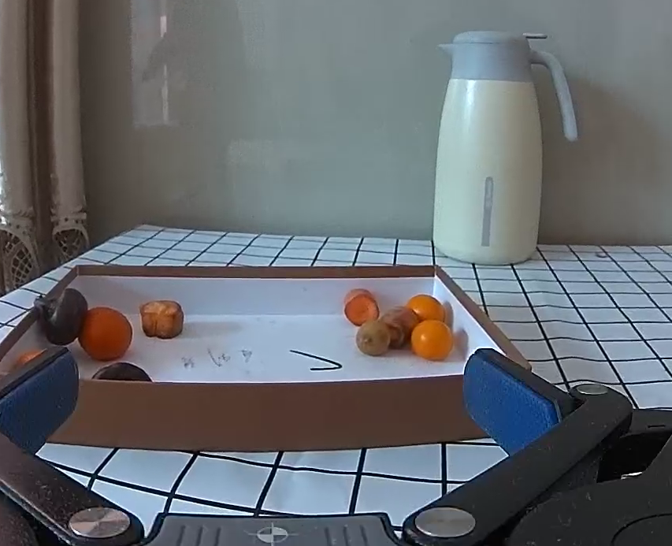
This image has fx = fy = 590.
1. What distance is pixel (x=229, y=459) from the camera at?
approximately 331 millimeters
2. What distance is pixel (x=514, y=173) from the camera at?
approximately 668 millimeters
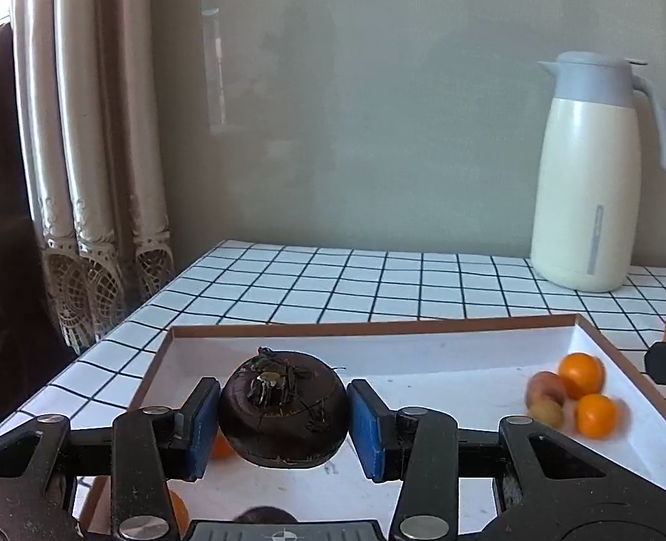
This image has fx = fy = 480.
3. What distance is pixel (x=193, y=114) from the camera at?
approximately 675 millimeters
4. What distance is pixel (x=321, y=312) from the camera at?
approximately 486 millimeters
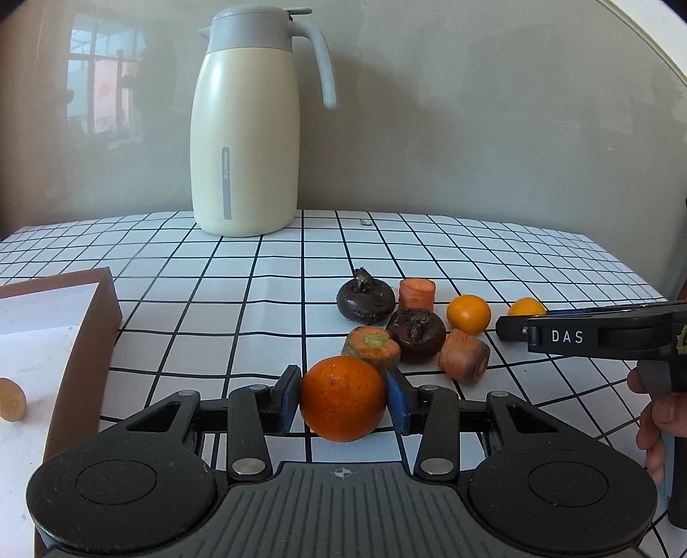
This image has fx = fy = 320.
5. What distance is pixel (x=156, y=311) from the camera at?
approximately 231 millimeters
6. What distance is pixel (x=307, y=71) from the camera at?
approximately 368 millimeters
